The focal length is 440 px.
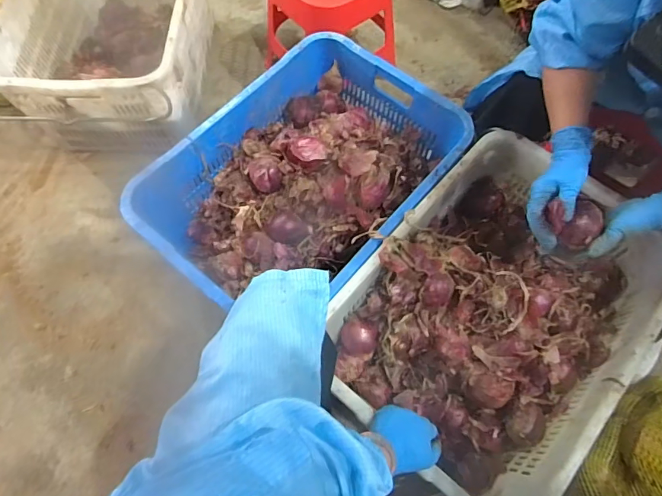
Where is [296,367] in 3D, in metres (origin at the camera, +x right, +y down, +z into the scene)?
(-0.043, 0.148, 0.534)

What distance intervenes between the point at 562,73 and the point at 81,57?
47.23 inches

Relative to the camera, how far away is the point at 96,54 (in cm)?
122.1

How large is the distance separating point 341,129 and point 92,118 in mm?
607

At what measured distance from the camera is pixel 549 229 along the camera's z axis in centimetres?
66.5

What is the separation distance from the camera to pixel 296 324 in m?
0.55

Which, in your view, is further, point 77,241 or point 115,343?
point 77,241

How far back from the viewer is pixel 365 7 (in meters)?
1.08

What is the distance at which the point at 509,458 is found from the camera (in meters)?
0.78

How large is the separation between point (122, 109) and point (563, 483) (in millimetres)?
1109

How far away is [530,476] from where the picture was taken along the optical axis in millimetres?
681

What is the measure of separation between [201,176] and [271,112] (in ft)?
0.71

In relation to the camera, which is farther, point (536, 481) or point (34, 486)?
point (34, 486)

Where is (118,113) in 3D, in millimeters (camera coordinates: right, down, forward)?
(-494, -313, 1033)

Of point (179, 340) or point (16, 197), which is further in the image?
point (16, 197)

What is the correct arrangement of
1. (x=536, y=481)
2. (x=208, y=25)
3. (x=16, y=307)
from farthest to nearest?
(x=208, y=25) → (x=16, y=307) → (x=536, y=481)

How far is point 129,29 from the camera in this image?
135.7cm

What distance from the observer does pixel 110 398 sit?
95.8 cm

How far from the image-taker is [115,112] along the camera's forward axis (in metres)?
1.03

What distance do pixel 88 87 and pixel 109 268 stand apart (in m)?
0.41

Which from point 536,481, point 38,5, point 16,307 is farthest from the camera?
point 38,5

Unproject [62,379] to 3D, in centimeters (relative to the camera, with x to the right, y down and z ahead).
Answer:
(-59.8, 29.4, 97.6)

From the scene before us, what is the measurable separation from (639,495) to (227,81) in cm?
136.3
